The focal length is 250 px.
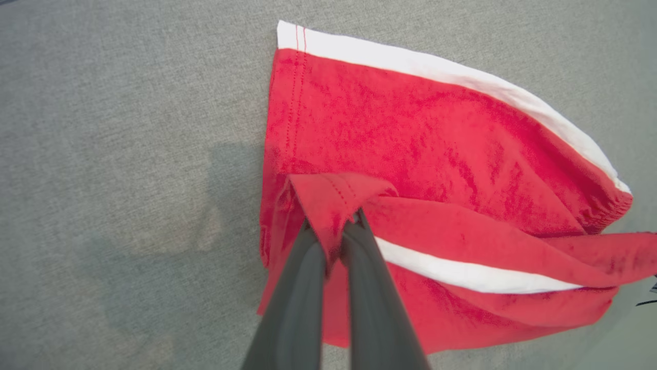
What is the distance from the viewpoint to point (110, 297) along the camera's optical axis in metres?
0.127

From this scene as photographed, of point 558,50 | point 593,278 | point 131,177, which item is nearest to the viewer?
point 131,177

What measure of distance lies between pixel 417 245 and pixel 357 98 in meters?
0.097

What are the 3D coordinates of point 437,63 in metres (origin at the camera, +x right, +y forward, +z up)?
(0.074, 0.169, 0.078)

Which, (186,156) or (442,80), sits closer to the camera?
(186,156)

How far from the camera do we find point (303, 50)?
0.493 feet

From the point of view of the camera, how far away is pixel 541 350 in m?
0.187

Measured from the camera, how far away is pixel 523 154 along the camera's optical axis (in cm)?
17.9

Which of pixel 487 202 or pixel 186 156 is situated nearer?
pixel 186 156

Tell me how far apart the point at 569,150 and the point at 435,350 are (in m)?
0.172

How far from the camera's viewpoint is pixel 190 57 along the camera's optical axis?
13.5 cm

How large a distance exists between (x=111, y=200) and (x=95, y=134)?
0.114 ft

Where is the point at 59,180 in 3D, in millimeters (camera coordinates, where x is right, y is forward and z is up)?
(-137, 121, -2)

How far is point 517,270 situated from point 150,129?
0.754 ft

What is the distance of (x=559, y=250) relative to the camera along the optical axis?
0.161 meters

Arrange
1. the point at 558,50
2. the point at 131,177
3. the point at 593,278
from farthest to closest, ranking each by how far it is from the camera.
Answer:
the point at 558,50
the point at 593,278
the point at 131,177

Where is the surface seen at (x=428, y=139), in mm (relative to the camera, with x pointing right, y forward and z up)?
(66, 165, 25)

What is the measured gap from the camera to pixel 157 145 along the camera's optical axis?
13.0 centimetres

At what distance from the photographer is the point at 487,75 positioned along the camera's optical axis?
175 millimetres

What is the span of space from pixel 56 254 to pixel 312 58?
0.175m

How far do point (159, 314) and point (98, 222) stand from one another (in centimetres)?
5.9

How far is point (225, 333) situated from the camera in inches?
5.56

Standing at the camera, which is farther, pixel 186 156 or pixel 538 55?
pixel 538 55
